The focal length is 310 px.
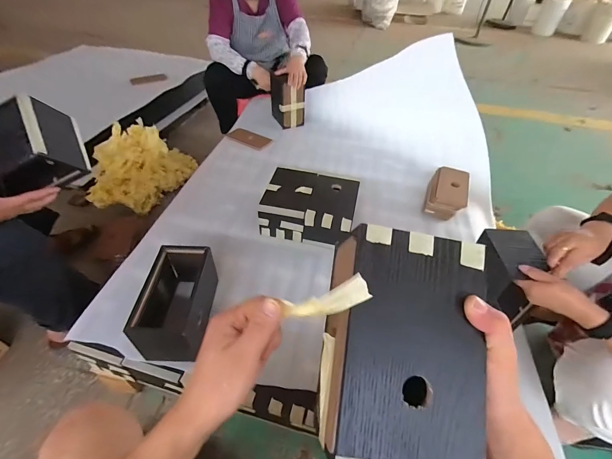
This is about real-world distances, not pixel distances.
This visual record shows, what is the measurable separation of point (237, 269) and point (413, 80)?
93.0cm

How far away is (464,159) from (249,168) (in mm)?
813

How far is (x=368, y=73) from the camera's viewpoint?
1.249 m

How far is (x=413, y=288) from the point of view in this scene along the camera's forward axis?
0.958ft

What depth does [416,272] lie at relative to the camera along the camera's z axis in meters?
0.297

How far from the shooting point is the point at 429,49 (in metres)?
1.042

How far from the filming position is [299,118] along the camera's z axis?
4.849 ft

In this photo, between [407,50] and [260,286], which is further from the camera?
[407,50]

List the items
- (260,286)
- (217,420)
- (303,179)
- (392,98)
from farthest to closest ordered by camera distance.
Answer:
(392,98) → (303,179) → (260,286) → (217,420)

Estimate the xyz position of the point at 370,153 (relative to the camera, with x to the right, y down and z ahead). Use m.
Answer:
(0.282, -0.334, 1.344)

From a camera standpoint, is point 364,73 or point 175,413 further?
point 364,73

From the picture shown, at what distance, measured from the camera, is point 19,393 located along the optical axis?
2.857 ft

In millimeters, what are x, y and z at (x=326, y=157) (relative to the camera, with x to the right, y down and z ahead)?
(87, -312, 1323)

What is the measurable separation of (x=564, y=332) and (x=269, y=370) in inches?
31.07

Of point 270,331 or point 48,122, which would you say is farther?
point 48,122

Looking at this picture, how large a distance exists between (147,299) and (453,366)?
0.586 m

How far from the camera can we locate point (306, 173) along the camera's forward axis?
39.98 inches

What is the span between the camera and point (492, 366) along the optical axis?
0.933ft

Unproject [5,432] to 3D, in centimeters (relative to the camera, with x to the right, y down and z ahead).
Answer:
(-74.7, 50.5, 76.5)

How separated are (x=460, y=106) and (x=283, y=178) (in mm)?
661

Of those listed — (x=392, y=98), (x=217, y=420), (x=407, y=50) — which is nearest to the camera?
(x=217, y=420)

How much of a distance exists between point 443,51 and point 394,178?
45.2cm

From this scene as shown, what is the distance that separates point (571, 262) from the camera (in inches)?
22.89
